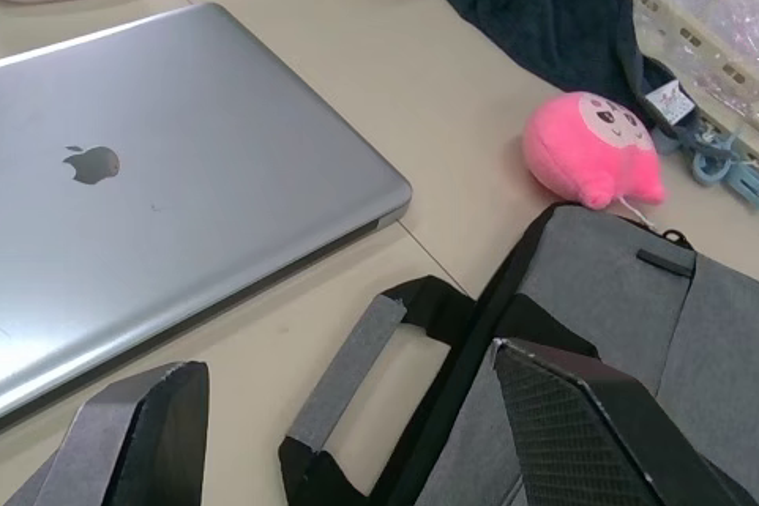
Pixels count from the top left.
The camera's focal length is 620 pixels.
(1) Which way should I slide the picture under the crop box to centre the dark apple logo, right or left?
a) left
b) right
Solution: b)
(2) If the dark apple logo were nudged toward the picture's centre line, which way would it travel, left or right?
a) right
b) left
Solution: a)
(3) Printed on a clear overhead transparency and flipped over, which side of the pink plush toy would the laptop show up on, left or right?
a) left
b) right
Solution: b)
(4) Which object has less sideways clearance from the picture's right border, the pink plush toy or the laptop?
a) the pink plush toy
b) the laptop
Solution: a)
